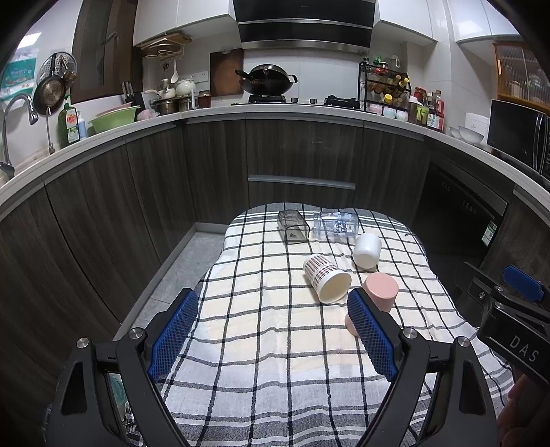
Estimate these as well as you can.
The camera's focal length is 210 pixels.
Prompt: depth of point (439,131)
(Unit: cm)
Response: Roughly 77.1 cm.

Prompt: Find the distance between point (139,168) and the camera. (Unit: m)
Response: Roughly 0.750 m.

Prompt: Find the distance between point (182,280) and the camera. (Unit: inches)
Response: Roughly 41.9 in.

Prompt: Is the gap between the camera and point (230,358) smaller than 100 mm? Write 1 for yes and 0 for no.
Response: 0

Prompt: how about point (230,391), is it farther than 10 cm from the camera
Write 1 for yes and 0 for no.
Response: 1

